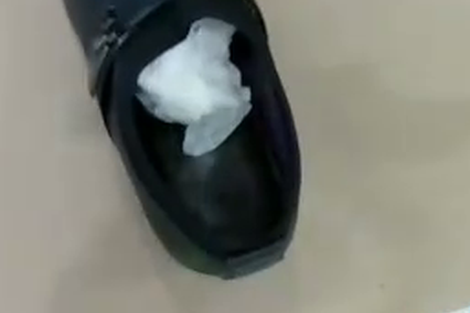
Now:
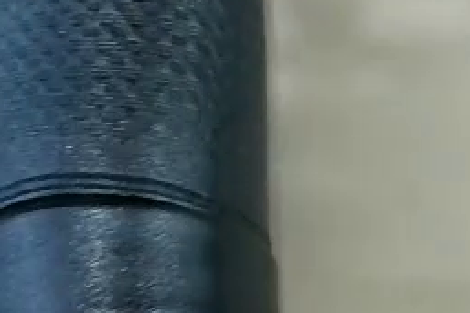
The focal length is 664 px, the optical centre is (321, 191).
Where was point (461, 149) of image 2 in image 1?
out of view
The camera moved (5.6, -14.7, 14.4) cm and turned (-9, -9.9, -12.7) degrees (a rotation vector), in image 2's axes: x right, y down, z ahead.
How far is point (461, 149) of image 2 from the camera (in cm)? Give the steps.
Match in image 1: out of view, so can't triangulate
Depth by eye ~ 19.7 cm
